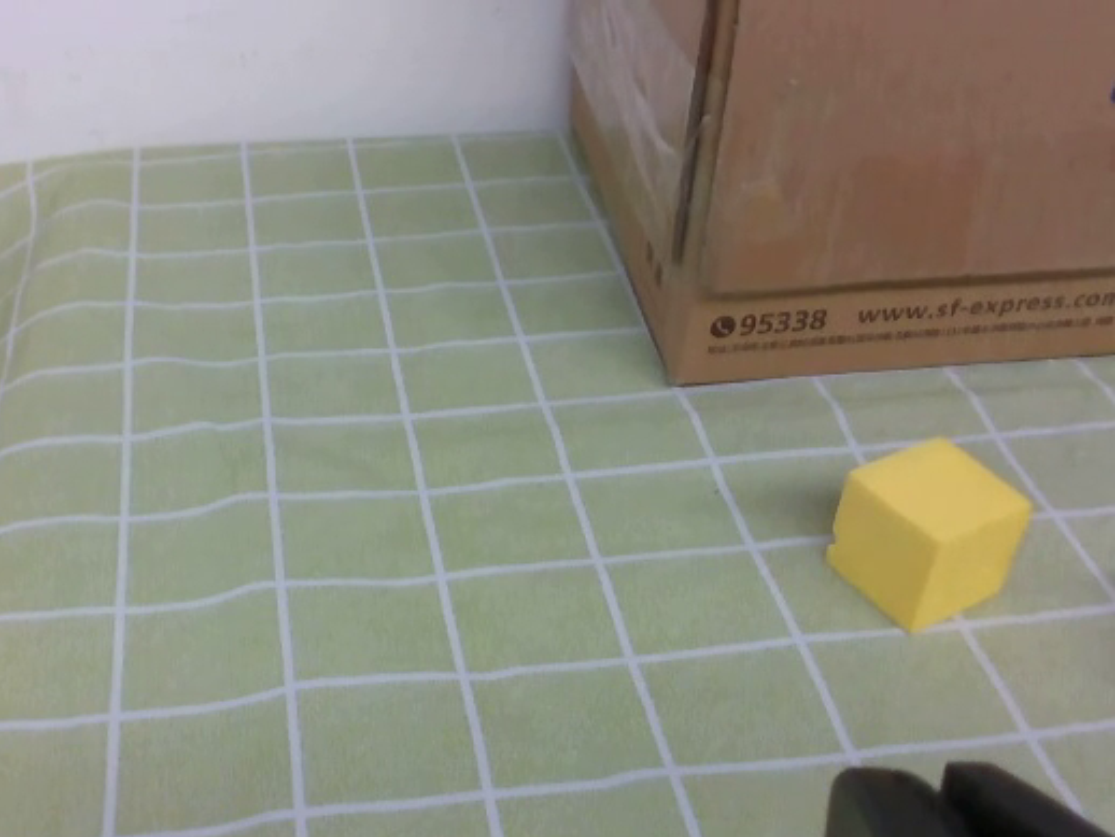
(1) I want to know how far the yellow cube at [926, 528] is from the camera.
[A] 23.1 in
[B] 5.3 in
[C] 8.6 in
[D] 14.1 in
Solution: [D] 14.1 in
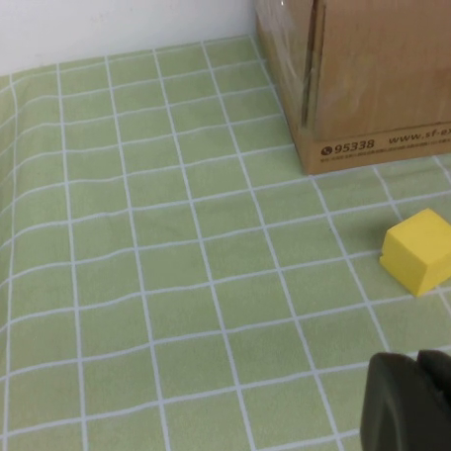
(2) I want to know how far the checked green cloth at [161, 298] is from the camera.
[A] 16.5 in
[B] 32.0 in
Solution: [A] 16.5 in
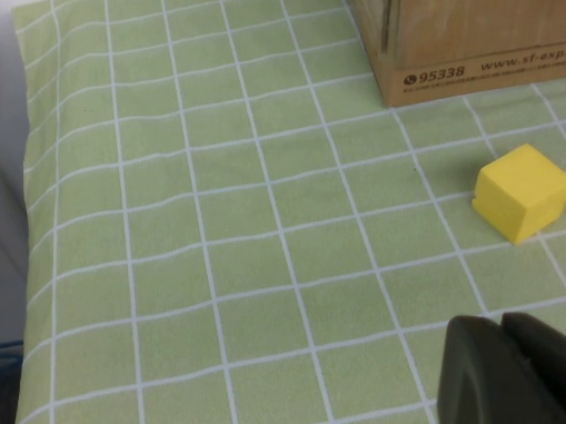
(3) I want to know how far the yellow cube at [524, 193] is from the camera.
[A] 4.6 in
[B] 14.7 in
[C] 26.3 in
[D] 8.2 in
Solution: [B] 14.7 in
